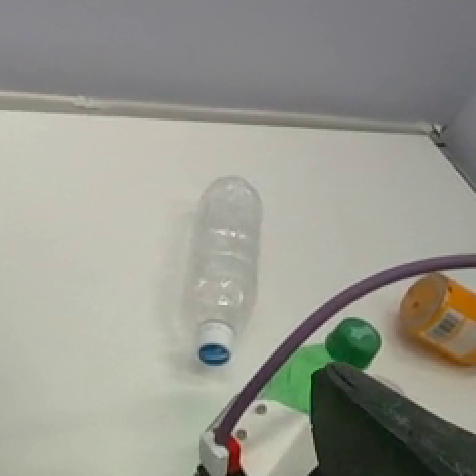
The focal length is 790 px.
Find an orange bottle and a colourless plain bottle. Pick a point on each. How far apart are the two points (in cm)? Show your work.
Orange bottle: at (446, 318), depth ≈ 71.6 cm
Colourless plain bottle: at (227, 223), depth ≈ 71.3 cm
Offset in the image plane ≈ 21.8 cm
Depth offset = 71.6 − 71.3 = 0.3 cm
Straight-line distance = √(offset in the image plane² + depth offset²) = √(21.8² + 0.3²) = 21.8 cm
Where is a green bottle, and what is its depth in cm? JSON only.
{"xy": [352, 344], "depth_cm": 49.5}
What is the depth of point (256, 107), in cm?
100.3
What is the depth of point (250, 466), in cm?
39.0
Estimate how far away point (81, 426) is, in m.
0.581
